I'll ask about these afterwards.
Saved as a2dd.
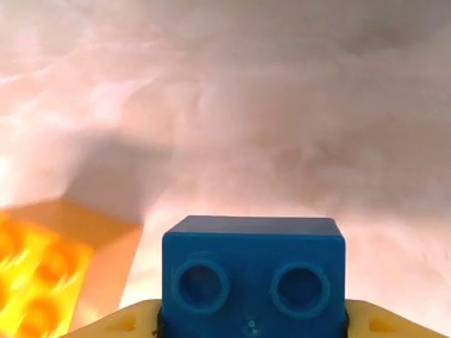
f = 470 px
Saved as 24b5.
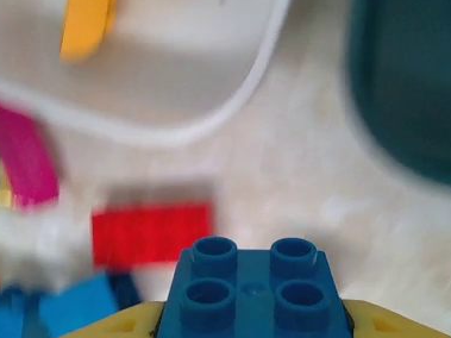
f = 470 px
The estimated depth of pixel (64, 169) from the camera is 0.276 m.
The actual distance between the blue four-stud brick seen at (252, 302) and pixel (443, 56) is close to 0.206 m.
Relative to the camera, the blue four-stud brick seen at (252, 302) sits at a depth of 0.081 m.
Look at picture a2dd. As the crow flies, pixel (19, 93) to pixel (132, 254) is 0.070 m.
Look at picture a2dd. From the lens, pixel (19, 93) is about 0.168 m away.
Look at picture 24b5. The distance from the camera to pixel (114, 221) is 0.250 m.
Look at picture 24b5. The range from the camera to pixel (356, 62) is 0.182 m.
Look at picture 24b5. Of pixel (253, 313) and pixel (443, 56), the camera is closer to pixel (253, 313).
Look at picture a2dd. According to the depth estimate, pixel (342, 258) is 0.077 m from the camera.
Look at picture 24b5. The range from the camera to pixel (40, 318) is 0.247 m.
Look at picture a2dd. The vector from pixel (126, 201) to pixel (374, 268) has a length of 0.085 m.
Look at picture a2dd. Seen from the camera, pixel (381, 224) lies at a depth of 0.148 m.
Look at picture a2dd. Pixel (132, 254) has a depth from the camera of 0.160 m.
